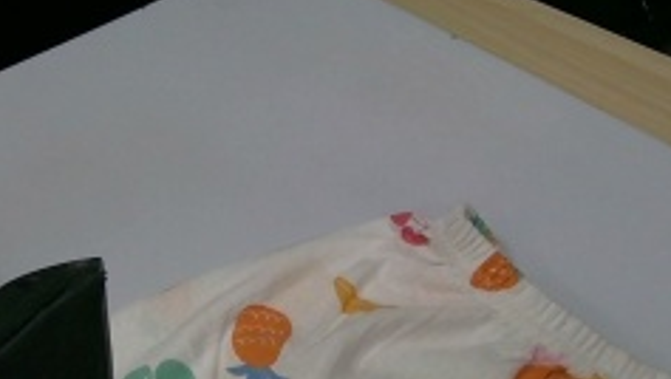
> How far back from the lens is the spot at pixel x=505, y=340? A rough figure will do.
It's about 23 centimeters away.
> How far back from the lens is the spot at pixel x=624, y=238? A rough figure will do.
It's about 27 centimeters away.
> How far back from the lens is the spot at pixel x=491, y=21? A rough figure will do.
It's about 44 centimeters away.
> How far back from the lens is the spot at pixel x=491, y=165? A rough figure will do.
It's about 31 centimeters away.
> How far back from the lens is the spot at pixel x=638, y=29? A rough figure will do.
It's about 134 centimeters away.
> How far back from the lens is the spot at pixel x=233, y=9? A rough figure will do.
It's about 45 centimeters away.
